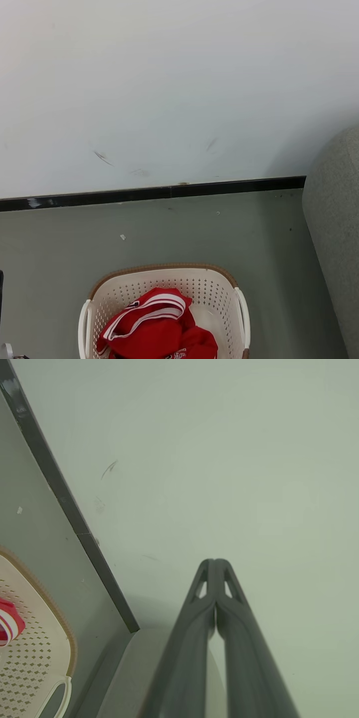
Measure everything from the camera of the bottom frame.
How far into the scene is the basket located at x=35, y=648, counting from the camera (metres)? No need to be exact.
Looks like 0.48 m.

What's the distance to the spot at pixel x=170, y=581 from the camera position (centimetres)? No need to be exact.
It's about 73 cm away.

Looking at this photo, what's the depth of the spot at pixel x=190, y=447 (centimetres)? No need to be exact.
Roughly 51 cm from the viewpoint.

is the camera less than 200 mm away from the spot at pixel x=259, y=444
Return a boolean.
False

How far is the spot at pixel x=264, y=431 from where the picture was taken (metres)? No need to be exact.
I'd estimate 0.46 m.

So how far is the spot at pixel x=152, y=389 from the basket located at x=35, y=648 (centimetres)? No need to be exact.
Roughly 53 cm.

